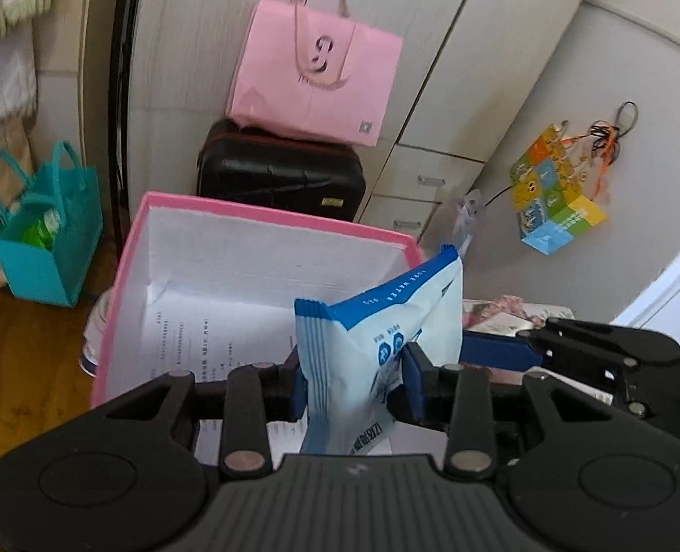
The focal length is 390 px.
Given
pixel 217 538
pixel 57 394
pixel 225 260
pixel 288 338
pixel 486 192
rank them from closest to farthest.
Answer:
pixel 217 538, pixel 225 260, pixel 288 338, pixel 57 394, pixel 486 192

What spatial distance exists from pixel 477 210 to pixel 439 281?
43.55 inches

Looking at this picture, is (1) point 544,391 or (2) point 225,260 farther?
(2) point 225,260

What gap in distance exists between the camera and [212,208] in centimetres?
25.3

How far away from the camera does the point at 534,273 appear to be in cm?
95.1

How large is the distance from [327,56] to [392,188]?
53.1cm

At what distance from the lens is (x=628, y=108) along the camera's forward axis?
2.154 feet

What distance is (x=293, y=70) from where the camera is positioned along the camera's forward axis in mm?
674

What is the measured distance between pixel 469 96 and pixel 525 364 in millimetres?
951

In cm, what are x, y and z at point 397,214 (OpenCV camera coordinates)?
(18.8, -20.1, 124.0)

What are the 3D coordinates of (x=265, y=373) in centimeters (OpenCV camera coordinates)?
(-2.1, 2.7, 10.5)

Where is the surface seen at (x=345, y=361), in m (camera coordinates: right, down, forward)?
(0.002, 0.029, 0.126)

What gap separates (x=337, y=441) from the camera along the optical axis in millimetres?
134

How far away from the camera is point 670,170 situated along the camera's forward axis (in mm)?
561

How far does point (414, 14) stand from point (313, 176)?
1.486 ft

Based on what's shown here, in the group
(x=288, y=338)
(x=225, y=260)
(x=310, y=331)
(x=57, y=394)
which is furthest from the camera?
(x=57, y=394)

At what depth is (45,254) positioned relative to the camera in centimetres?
59.0

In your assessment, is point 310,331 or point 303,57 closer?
point 310,331

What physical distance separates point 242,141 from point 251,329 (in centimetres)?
54.0

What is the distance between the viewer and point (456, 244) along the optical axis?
1188mm

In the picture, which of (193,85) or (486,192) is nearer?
(193,85)

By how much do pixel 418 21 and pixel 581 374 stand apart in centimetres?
85.7

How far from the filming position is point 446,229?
122.5 centimetres
